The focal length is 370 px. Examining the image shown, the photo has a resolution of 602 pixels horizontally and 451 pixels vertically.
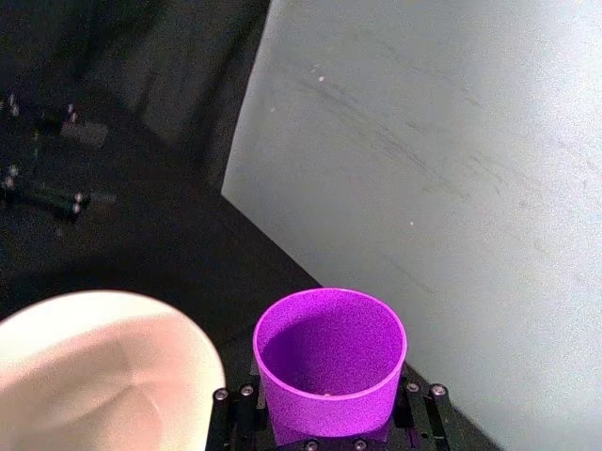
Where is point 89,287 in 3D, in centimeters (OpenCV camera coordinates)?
(-19.8, 5.7, 34.6)

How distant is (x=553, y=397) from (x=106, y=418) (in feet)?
2.281

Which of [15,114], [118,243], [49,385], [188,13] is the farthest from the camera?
[188,13]

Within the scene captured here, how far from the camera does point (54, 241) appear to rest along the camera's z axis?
372 millimetres

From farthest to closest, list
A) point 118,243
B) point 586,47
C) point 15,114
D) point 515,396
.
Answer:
point 515,396, point 586,47, point 118,243, point 15,114

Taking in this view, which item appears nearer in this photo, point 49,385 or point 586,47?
point 49,385

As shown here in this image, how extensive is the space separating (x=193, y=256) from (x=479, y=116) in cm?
50.8

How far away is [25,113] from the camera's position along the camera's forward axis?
0.950 feet

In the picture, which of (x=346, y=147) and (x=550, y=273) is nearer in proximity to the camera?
(x=550, y=273)

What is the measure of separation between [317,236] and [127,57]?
21.69 inches

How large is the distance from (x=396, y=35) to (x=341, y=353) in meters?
0.665

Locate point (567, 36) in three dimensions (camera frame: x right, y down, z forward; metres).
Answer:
(0.384, -0.274, 0.528)

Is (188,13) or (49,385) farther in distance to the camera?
(188,13)

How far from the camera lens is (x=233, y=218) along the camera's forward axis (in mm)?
534

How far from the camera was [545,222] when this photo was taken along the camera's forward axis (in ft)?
1.914

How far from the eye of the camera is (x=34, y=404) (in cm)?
23.2

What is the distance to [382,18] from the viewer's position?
0.675 meters

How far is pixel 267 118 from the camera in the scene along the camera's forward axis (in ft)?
2.845

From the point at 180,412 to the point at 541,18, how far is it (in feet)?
2.241

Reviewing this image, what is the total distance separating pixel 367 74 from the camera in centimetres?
71.0

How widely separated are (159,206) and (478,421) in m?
0.704

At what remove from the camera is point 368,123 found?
2.380 feet

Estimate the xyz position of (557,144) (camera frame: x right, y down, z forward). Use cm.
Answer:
(39.0, -12.5, 55.7)
